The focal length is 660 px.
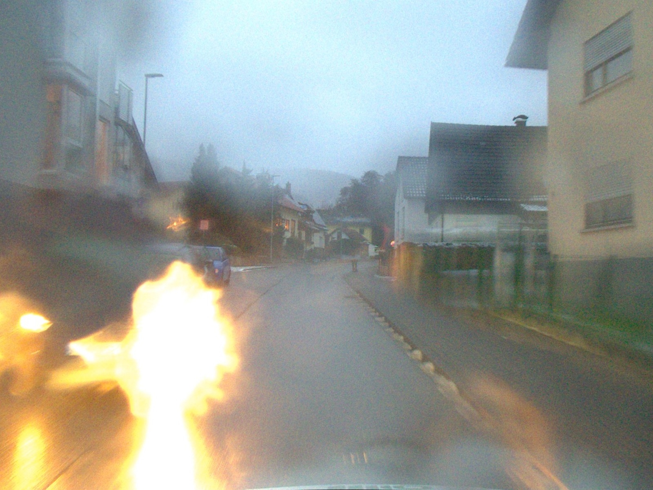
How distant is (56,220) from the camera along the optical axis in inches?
760

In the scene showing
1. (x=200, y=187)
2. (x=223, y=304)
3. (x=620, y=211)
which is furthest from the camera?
(x=200, y=187)

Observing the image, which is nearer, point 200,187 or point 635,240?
point 635,240

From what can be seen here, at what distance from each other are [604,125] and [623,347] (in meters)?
7.16

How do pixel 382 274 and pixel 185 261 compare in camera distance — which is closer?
pixel 185 261

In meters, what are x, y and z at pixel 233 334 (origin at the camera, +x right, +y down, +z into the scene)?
(-1.53, 1.40, 10.87)

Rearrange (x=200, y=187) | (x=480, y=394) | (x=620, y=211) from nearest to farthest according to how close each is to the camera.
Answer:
(x=480, y=394) < (x=620, y=211) < (x=200, y=187)

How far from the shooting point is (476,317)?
514 inches

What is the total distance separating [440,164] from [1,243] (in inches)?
1101

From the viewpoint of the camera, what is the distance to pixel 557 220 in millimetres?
16052

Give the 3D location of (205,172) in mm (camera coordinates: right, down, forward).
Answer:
(-10239, -5863, 55887)

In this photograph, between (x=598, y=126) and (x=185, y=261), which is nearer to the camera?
(x=185, y=261)

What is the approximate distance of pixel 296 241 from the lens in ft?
251

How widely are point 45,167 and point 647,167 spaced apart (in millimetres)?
15182

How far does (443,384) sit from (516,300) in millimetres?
6414

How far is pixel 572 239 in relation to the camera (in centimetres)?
1529

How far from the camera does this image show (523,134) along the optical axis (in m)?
41.4

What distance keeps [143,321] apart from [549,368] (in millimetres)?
4577

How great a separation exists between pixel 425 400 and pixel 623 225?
856 cm

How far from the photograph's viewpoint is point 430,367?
8116 millimetres

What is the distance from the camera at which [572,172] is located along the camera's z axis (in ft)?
50.4

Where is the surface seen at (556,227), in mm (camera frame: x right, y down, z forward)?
(5688, -409, 16172)

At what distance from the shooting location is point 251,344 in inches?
394
